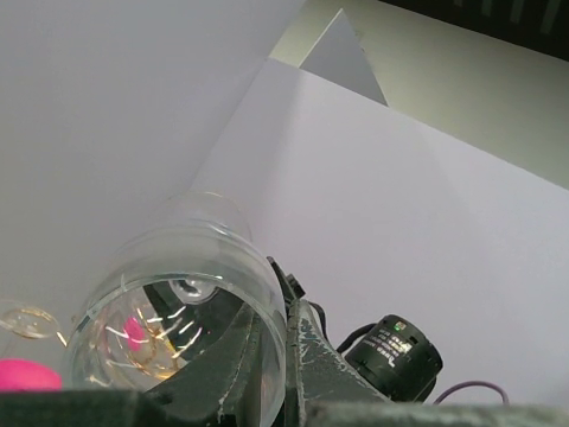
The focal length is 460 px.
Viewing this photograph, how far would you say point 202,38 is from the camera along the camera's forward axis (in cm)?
95.1

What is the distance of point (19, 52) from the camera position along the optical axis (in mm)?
685

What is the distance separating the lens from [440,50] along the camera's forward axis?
2363 mm

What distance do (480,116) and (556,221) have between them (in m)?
1.486

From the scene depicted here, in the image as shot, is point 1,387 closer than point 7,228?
Yes

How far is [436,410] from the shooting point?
3.2 centimetres

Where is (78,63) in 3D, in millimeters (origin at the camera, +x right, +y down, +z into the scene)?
(-332, -242, 765)

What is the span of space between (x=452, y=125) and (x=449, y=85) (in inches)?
8.49

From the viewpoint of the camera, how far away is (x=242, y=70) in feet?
3.594

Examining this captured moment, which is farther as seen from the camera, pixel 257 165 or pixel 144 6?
pixel 257 165

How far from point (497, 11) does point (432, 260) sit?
1.826 meters

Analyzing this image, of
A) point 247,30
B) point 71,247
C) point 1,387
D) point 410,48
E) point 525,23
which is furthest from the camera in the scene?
point 410,48

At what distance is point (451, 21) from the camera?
2386 mm

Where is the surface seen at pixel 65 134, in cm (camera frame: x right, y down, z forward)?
(-37.2, -13.4, 80.4)

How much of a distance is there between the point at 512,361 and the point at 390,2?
86.69 inches

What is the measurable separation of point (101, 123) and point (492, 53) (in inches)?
82.23

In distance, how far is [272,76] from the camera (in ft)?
3.613

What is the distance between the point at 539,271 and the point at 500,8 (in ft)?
5.869

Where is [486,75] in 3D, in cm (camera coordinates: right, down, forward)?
(100.5, -68.6, 226.5)

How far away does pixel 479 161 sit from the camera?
93.3 centimetres

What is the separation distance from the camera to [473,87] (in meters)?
2.265

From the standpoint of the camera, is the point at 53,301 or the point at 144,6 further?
the point at 53,301

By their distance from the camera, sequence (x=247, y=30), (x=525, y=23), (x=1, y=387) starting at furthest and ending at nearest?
(x=525, y=23) > (x=247, y=30) > (x=1, y=387)
